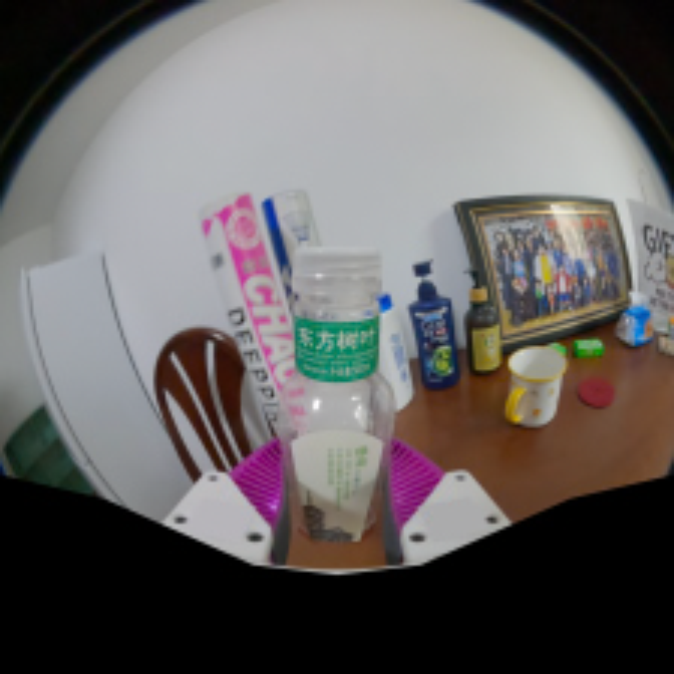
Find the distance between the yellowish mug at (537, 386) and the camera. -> 26.1 cm.
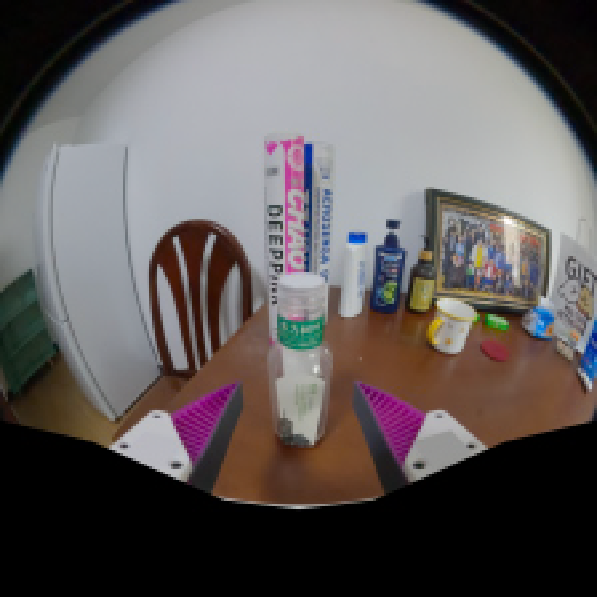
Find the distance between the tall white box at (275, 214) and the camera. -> 33.9 cm.
